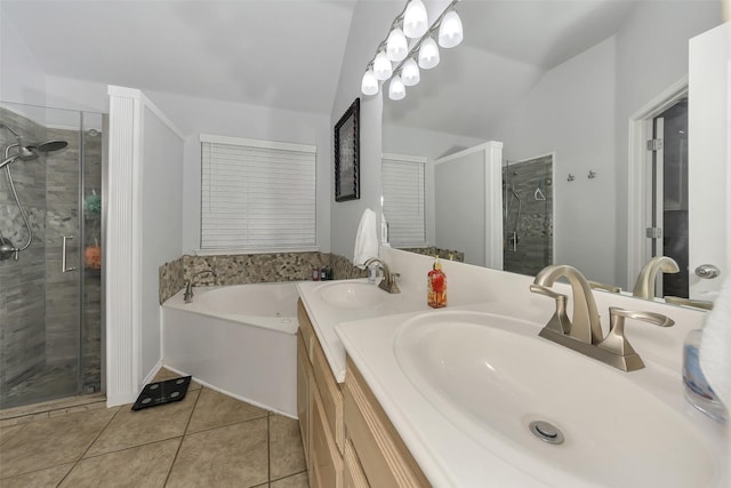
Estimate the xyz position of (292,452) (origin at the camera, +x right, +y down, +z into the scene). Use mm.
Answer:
(-360, 1033, 1359)

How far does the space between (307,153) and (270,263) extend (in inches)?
46.1

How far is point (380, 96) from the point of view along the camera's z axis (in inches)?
64.5

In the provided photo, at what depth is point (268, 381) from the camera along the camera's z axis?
1.63 m

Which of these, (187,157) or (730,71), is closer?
(730,71)

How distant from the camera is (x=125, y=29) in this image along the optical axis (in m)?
1.94

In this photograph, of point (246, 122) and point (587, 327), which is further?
point (246, 122)

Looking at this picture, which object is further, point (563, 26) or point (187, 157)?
point (187, 157)

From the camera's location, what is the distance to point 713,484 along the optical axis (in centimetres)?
28

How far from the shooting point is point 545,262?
78 centimetres

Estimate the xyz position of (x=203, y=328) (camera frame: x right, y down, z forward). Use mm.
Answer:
(-1097, 574, 1856)

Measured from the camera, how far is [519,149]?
0.85 metres

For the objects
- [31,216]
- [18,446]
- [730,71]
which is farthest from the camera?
[31,216]

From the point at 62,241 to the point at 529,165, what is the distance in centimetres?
262

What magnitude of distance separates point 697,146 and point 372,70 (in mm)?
1461

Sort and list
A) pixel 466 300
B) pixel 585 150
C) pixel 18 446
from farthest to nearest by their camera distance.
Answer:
pixel 18 446, pixel 466 300, pixel 585 150

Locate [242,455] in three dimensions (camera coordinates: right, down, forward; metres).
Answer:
(-0.60, 1.03, 1.33)

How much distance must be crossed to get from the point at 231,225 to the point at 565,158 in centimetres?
260

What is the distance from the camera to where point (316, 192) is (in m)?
2.85

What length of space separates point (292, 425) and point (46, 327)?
172 cm

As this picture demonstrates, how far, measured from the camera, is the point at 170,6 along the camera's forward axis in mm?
1871

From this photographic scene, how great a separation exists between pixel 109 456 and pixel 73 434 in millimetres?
328

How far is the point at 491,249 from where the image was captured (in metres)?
0.95
